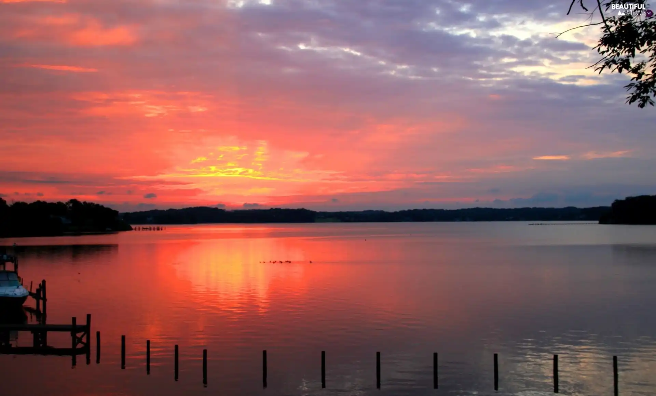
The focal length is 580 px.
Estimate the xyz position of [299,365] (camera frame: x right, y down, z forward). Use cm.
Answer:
(-140, 815, 2822)

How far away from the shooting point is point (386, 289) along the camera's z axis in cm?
5734

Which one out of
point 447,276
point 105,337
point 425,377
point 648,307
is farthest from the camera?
point 447,276

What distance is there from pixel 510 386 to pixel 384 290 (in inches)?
1229

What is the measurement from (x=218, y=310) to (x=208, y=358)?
15.5 metres

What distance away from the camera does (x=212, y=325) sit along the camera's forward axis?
38.4 metres

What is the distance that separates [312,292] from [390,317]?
15.5 meters

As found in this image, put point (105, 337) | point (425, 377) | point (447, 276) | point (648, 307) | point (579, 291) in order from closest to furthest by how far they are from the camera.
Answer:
point (425, 377)
point (105, 337)
point (648, 307)
point (579, 291)
point (447, 276)

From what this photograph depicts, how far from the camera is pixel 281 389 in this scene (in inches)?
970

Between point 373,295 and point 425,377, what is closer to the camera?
point 425,377

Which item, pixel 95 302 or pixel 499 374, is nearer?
pixel 499 374

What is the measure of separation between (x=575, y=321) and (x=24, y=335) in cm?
3557

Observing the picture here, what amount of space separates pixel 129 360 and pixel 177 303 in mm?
20061

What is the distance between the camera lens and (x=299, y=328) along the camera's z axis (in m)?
37.3

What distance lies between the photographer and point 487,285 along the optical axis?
6022cm

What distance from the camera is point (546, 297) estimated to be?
2015 inches

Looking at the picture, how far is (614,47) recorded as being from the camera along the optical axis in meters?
15.4

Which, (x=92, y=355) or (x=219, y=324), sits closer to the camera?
(x=92, y=355)

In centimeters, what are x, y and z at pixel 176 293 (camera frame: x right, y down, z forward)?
(-1457, 915, 5575)

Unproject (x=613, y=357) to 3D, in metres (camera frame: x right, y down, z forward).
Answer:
(12.81, 7.18, 26.06)

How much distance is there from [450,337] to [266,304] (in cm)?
1831

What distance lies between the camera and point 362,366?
27656mm

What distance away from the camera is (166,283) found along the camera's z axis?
63.8m
